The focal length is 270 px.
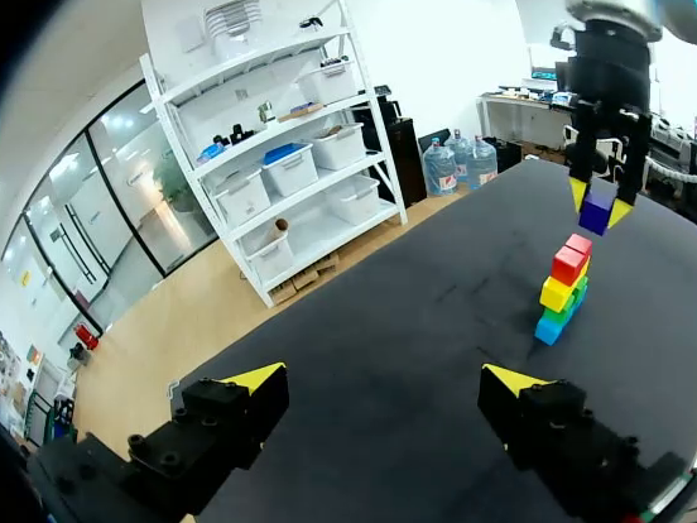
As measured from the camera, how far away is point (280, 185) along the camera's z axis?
1394 millimetres

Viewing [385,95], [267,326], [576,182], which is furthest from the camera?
[385,95]

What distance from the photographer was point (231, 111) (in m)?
1.44

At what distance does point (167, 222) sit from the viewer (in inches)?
96.32

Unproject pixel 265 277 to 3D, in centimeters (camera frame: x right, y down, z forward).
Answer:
(-51.5, 9.4, 159.5)

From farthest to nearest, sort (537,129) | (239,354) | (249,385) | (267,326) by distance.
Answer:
(537,129)
(267,326)
(239,354)
(249,385)

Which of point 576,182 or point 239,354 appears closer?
point 576,182

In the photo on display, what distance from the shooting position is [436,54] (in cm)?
177.4

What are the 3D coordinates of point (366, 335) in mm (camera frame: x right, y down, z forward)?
(26, 108, 379)

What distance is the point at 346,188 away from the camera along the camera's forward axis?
176.9cm

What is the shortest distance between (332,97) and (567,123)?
2.40 metres

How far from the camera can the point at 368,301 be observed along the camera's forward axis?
0.43 meters

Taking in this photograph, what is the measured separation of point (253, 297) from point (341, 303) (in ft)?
5.01

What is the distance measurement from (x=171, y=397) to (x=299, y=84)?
1.65 m

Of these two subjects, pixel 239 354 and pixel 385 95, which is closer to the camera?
pixel 239 354

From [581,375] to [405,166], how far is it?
73.69 inches

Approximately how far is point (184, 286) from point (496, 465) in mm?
2799

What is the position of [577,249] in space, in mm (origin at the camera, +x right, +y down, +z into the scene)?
(255, -17, 216)

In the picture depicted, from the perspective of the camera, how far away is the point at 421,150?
6.670 feet

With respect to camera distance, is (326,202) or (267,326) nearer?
(267,326)

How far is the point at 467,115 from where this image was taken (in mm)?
2196

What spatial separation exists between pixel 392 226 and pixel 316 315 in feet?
5.10

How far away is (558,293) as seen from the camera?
222 mm
